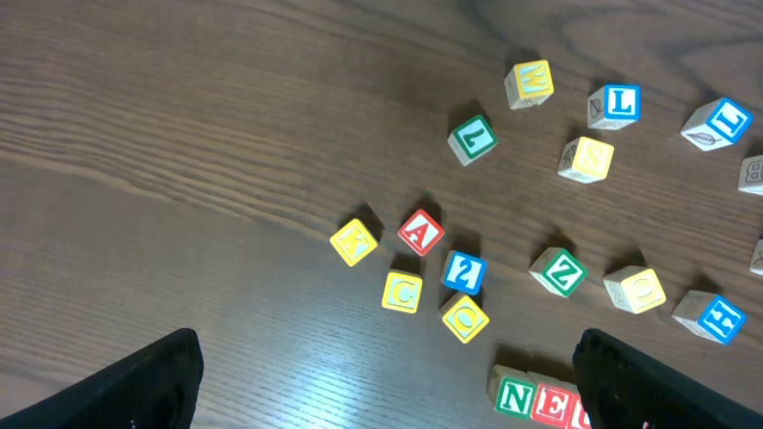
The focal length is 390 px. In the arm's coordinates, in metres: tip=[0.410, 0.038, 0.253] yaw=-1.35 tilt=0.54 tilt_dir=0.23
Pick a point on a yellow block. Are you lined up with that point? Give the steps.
Yellow block: at (401, 298)
Going straight down, the gripper lands at: (384, 276)
Error right in the image ≈ 0.015 m
Error up in the image ≈ -0.016 m
Image right, in the arm's axes = (cos(yaw), sin(yaw)) = (cos(-1.35), sin(-1.35)) = (0.219, -0.976)
Image up, in the arm's axes = (-sin(yaw), cos(yaw)) = (0.976, 0.219)
Move = error right × image right + error up × image up = 0.015 × (0.219, -0.976) + (-0.016) × (0.976, 0.219) = (-0.012, -0.018) m
Target = tip + move = (0.410, 0.038) + (-0.012, -0.018) = (0.398, 0.020) m
Length of the move = √((-0.012)² + (-0.018)²) = 0.022 m
Lined up (within 0.02 m)? 0.022 ≥ 0.02, so no
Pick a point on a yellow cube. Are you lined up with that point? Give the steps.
Yellow cube: at (353, 242)
Going straight down, the gripper lands at: (384, 276)
Error right in the image ≈ -0.026 m
Error up in the image ≈ 0.030 m
Image right, in the arm's axes = (cos(yaw), sin(yaw)) = (cos(-1.35), sin(-1.35)) = (0.219, -0.976)
Image up, in the arm's axes = (-sin(yaw), cos(yaw)) = (0.976, 0.219)
Move = error right × image right + error up × image up = -0.026 × (0.219, -0.976) + 0.030 × (0.976, 0.219) = (0.024, 0.032) m
Target = tip + move = (0.410, 0.038) + (0.024, 0.032) = (0.434, 0.070) m
Length of the move = √(0.024² + 0.032²) = 0.040 m
Lined up (within 0.02 m)? 0.040 ≥ 0.02, so no
